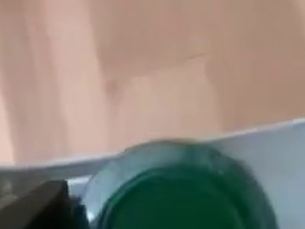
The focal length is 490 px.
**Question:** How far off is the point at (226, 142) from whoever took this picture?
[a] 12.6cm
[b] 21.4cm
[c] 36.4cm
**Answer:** b

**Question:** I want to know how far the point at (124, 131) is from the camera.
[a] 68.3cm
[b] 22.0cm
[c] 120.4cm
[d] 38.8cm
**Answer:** b

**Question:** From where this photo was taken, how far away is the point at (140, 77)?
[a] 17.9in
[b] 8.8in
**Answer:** b

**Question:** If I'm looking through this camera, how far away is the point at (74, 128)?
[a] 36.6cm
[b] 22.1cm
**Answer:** b

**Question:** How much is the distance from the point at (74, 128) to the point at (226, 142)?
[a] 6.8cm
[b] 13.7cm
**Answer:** a

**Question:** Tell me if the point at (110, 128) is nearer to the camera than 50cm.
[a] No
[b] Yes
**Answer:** b

